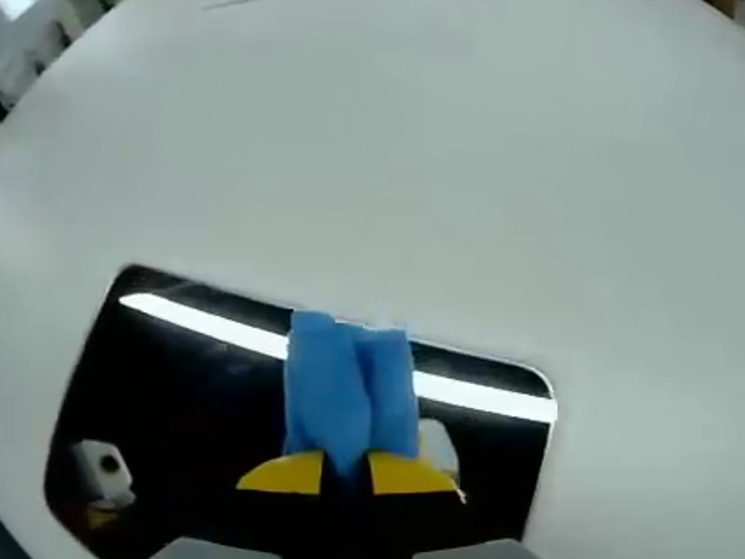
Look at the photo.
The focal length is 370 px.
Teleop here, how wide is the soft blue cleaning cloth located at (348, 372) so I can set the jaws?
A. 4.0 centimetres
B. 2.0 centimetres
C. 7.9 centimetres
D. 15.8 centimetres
A.
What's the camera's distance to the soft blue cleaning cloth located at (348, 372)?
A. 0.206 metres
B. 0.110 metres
B.
